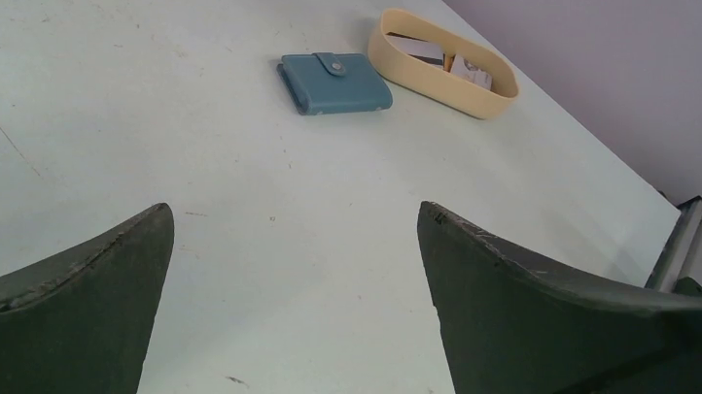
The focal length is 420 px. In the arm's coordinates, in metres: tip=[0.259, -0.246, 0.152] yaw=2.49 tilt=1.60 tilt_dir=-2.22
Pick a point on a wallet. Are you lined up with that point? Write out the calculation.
Wallet: at (335, 83)
Going straight down, the gripper lands at: (214, 341)
Gap right in the picture ~ 0.084 m
Gap up in the picture ~ 0.248 m
Picture right, in the arm's axes = (cos(yaw), sin(yaw)) = (cos(2.49), sin(2.49)) = (-0.795, 0.606)
Picture up, in the arm's axes = (-sin(yaw), cos(yaw)) = (-0.606, -0.795)
Move = gap right * picture right + gap up * picture up = 0.084 * (-0.795, 0.606) + 0.248 * (-0.606, -0.795) = (-0.217, -0.146) m
New position = tip + move = (0.259, -0.246) + (-0.217, -0.146) = (0.042, -0.392) m
Length of the move = sqrt((-0.217)**2 + (-0.146)**2) = 0.262 m
Lined up (within 0.02 m)? 0.262 >= 0.02, so no
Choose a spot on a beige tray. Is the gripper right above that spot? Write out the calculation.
Beige tray: at (402, 68)
Going straight down, the gripper lands at: (214, 341)
Gap right in the picture ~ 0.166 m
Gap up in the picture ~ 0.304 m
Picture right, in the arm's axes = (cos(yaw), sin(yaw)) = (cos(2.49), sin(2.49)) = (-0.795, 0.606)
Picture up, in the arm's axes = (-sin(yaw), cos(yaw)) = (-0.606, -0.795)
Move = gap right * picture right + gap up * picture up = 0.166 * (-0.795, 0.606) + 0.304 * (-0.606, -0.795) = (-0.316, -0.141) m
New position = tip + move = (0.259, -0.246) + (-0.316, -0.141) = (-0.057, -0.387) m
Length of the move = sqrt((-0.316)**2 + (-0.141)**2) = 0.346 m
Lined up (within 0.02 m)? 0.346 >= 0.02, so no
